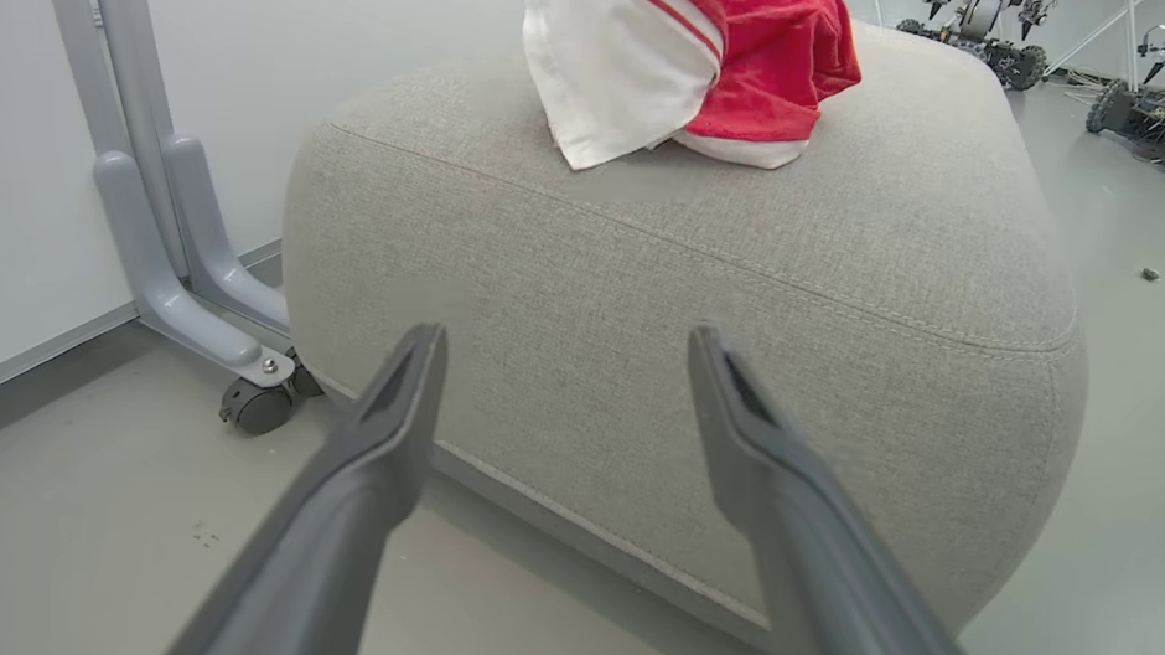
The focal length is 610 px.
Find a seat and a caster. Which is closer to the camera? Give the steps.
Seat: at (746, 294), depth ≈ 31.4 cm
Caster: at (249, 403), depth ≈ 57.7 cm
Depths: 31.4 < 57.7
Closer: seat
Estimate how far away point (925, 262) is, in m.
0.309
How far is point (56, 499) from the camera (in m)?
0.509
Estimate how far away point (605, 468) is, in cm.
38.1
